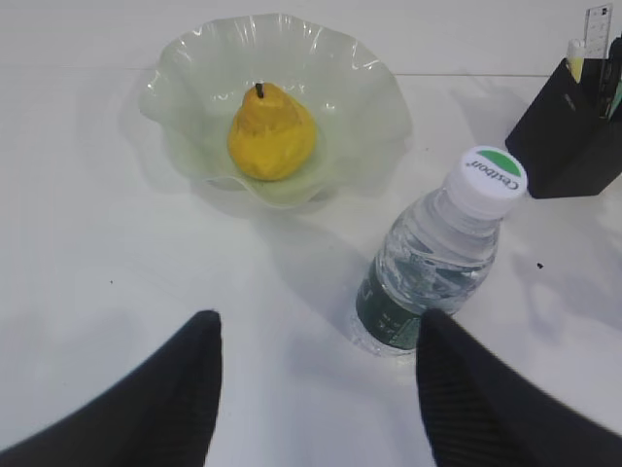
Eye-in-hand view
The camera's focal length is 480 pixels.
Q1. camera to the bottle at pixel x=436, y=257 distance pls
Answer in a sentence.
A1. The bottle at pixel x=436, y=257 lies at roughly 24.3 cm from the camera.

Q2. Check: the surface at x=602, y=98 nearer than 24 cm to camera? Answer yes or no.
A2. No.

Q3. Estimate the real-world distance between the surface at x=602, y=98 and the bottle at pixel x=436, y=257. Answer in a sentence.
A3. The distance from the surface at x=602, y=98 to the bottle at pixel x=436, y=257 is 29.0 cm.

Q4. Work out which of the surface at x=531, y=388 and the surface at x=123, y=269 is closer to the camera. Answer in a sentence.
A4. In the comparison between the surface at x=531, y=388 and the surface at x=123, y=269, the closer to the camera is the surface at x=531, y=388.

Q5. What is the depth value of the surface at x=417, y=411? Answer in a sentence.
A5. The z-distance from the camera to the surface at x=417, y=411 is 32.4 cm.

Q6. Can you tell me which is farther away, the surface at x=561, y=245 or the surface at x=98, y=363? Answer in a sentence.
A6. Between the surface at x=561, y=245 and the surface at x=98, y=363, the object deeper in the scene is the surface at x=561, y=245.

Q7. I'd like the distance from the camera to the surface at x=574, y=177. Answer in a sentence.
A7. The camera sees the surface at x=574, y=177 at a depth of 42.5 cm.

